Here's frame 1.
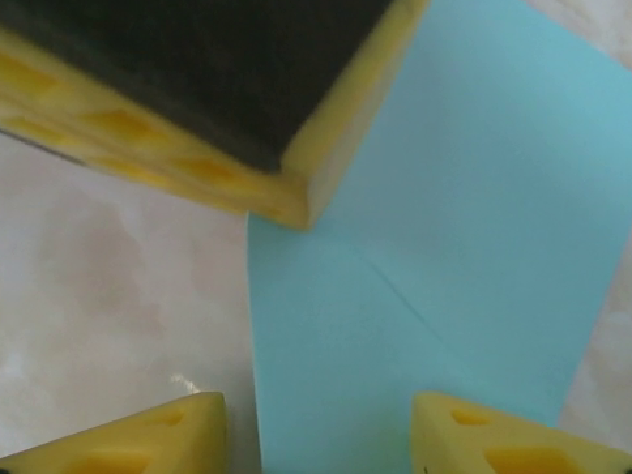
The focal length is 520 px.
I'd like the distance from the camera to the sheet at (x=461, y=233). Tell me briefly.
About 12.5 cm.
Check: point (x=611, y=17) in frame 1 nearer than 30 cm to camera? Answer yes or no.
yes
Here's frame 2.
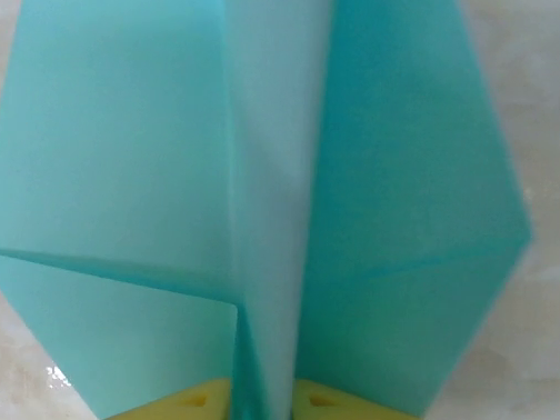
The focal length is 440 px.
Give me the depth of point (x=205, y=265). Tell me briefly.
Somewhere near 9.9 cm.
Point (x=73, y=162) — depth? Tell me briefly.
Close to 9.8 cm.
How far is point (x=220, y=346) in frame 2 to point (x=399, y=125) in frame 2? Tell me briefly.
roughly 6.4 cm
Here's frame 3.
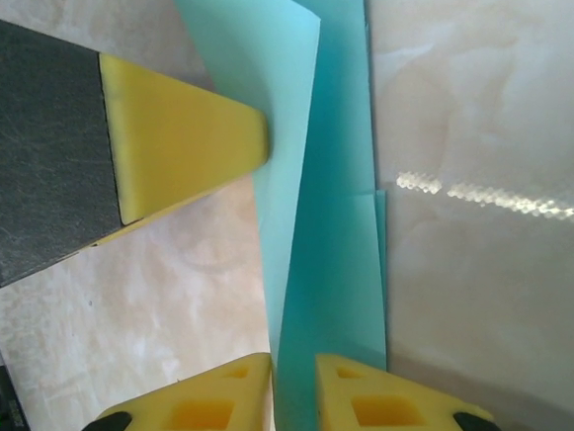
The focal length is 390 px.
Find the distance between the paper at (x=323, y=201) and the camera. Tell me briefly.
Roughly 9.6 cm from the viewpoint.
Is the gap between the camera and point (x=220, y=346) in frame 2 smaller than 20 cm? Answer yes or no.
yes
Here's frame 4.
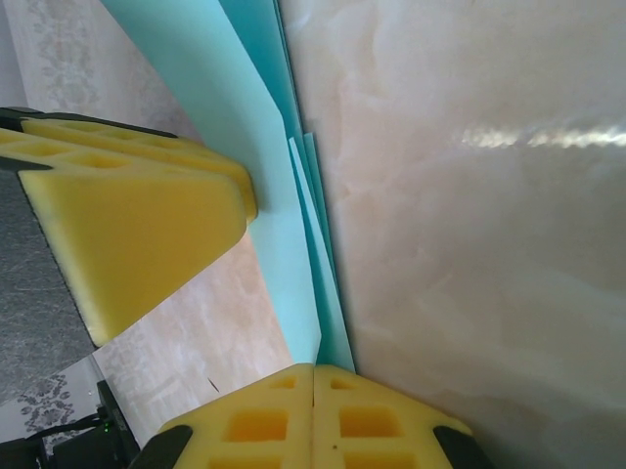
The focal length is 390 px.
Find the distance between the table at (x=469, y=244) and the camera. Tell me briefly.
Looks like 5.8 cm.
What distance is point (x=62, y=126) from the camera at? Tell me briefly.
Approximately 9.3 cm.
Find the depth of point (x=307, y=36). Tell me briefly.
The camera is 7.6 cm from point (x=307, y=36).
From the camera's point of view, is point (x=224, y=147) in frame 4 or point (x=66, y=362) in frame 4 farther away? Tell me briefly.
Point (x=224, y=147) in frame 4 is further.
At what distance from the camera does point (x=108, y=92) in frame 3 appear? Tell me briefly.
7.0 cm from the camera.
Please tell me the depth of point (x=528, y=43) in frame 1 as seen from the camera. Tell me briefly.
Estimated at 15.0 cm.
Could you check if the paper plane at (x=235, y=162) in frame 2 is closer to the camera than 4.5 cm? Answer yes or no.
no
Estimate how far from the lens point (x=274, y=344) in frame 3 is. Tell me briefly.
About 10.6 cm from the camera.
